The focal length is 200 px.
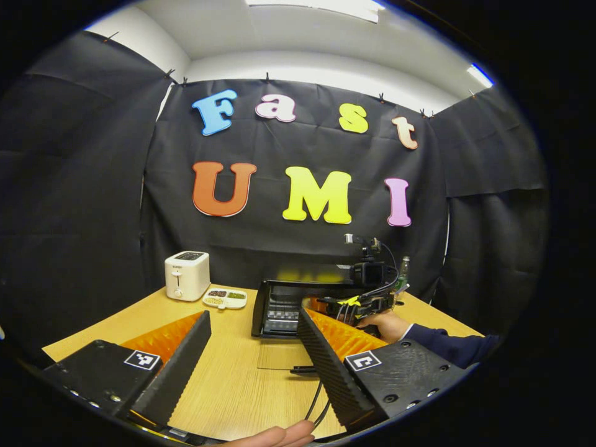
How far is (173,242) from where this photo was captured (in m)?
0.863

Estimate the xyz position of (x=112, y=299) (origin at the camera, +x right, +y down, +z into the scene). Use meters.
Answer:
(-0.866, 0.426, 0.568)

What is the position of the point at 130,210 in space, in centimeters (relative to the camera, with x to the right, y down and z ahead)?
(-80.5, -8.3, 71.3)

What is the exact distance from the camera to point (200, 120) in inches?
36.78

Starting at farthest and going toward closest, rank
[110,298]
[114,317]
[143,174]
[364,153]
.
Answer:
[364,153] → [143,174] → [110,298] → [114,317]

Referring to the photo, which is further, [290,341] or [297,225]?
[297,225]

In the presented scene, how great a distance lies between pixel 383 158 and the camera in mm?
1059

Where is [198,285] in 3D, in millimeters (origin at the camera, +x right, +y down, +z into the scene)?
(-334, 246, 587)

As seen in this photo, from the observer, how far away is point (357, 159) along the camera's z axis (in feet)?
3.440

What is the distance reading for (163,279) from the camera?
0.835m

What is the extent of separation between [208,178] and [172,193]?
8.16 inches

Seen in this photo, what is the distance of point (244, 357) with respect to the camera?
0.343 meters

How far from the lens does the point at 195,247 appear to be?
2.883 ft

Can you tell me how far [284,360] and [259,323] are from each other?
0.413ft

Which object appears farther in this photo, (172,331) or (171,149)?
(171,149)

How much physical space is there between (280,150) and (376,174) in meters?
0.560

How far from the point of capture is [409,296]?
0.794 metres

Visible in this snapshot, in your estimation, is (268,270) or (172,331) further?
(268,270)

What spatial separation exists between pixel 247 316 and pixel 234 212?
1.883ft

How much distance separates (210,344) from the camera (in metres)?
0.362

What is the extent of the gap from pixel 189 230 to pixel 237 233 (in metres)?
0.248

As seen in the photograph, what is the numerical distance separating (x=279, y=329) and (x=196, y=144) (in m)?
1.074

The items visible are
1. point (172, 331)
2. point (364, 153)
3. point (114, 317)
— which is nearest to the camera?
point (172, 331)
